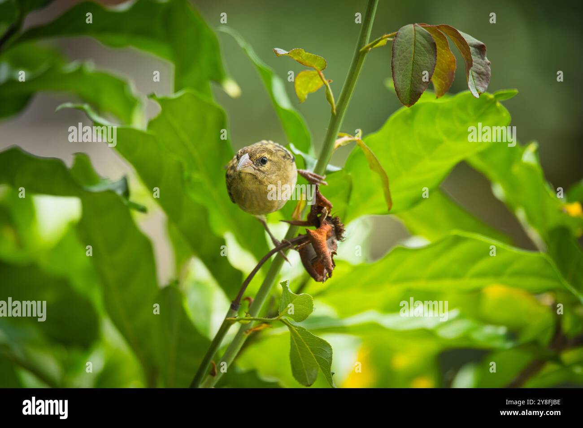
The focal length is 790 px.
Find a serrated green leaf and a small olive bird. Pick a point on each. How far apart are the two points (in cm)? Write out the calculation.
Serrated green leaf: at (176, 199), depth: about 66.6 cm
Small olive bird: at (264, 179), depth: about 47.2 cm
Offset in the image plane: about 8.2 cm
Depth offset = 66.6 - 47.2 = 19.4 cm
Straight-line distance = sqrt(offset in the image plane^2 + depth offset^2) = sqrt(8.2^2 + 19.4^2) = 21.1 cm
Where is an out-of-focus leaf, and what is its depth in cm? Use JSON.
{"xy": [447, 269], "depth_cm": 66.8}
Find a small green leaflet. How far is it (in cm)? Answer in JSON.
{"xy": [309, 356], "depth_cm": 48.9}
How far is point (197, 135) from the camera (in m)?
0.67
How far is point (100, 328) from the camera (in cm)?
87.8
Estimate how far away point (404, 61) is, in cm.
46.6
